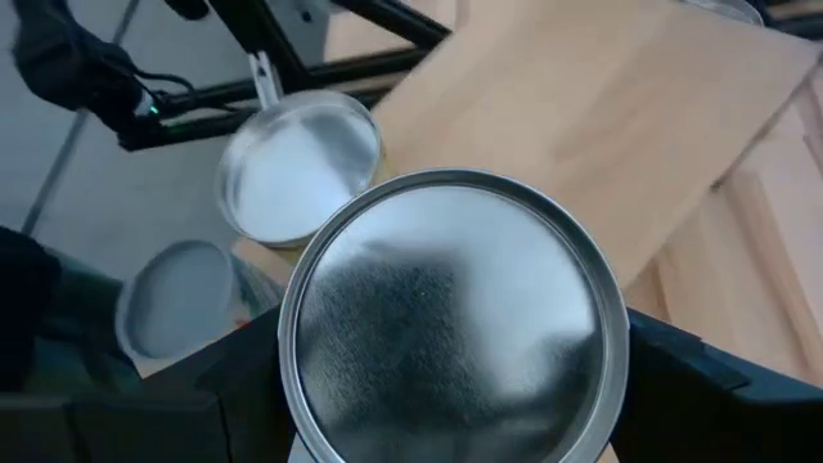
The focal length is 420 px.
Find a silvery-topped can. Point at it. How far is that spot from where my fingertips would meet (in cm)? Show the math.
Where the fingertips would meet: at (450, 306), depth ~ 10.9 cm
Silvery-topped can: at (453, 320), depth ~ 8.0 cm
Forward = object depth - fingertip depth = 8.0 - 10.9 = -2.9 cm
Right of the fingertips ~ -0.2 cm
Down from the fingertips ~ -0.2 cm
Distance = sqrt(forward**2 + right**2 + down**2) = sqrt((-2.9)**2 + (-0.2)**2 + (-0.2)**2) = 2.9 cm
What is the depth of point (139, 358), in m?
0.193
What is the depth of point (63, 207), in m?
1.770
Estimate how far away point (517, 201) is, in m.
0.084
